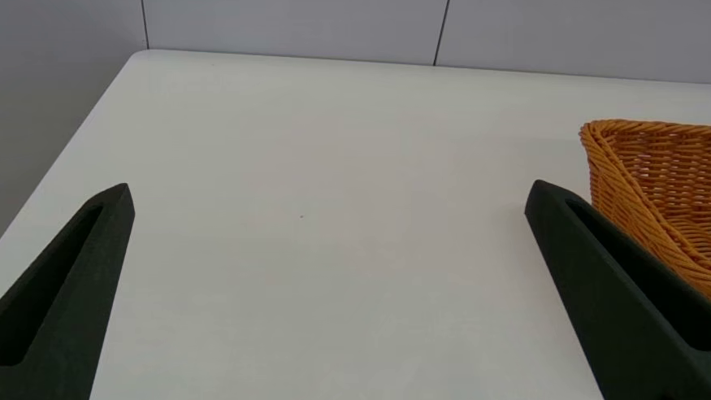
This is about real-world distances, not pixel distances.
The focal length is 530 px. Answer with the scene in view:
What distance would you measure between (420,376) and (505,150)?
31.9 cm

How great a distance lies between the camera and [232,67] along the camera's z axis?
0.67 metres

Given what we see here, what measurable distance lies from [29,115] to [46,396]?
837 millimetres

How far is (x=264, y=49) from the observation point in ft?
2.34

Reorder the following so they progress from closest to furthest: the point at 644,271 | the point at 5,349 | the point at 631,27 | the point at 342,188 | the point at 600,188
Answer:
the point at 5,349 < the point at 644,271 < the point at 600,188 < the point at 342,188 < the point at 631,27

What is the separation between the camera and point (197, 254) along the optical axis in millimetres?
399

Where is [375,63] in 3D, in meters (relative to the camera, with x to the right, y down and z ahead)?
(0.025, -0.187, 0.734)

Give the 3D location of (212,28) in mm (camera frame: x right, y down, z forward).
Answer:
(-192, -229, 691)

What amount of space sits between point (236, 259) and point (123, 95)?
0.989 feet

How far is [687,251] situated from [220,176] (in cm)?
36.2

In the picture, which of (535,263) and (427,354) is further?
(535,263)

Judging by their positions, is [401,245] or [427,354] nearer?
[427,354]

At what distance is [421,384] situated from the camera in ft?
1.11

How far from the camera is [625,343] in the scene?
0.09 m

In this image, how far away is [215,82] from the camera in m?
0.63

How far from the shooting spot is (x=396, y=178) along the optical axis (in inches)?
20.40

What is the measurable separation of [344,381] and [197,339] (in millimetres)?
101

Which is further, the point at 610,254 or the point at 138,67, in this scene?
the point at 138,67

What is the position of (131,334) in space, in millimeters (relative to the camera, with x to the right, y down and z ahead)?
(-150, 90, 333)

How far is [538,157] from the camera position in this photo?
0.58 meters

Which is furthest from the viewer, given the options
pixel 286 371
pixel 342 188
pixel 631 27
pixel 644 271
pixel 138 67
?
pixel 631 27

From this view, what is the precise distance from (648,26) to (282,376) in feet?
2.25

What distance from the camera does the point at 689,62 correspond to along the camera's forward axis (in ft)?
2.54
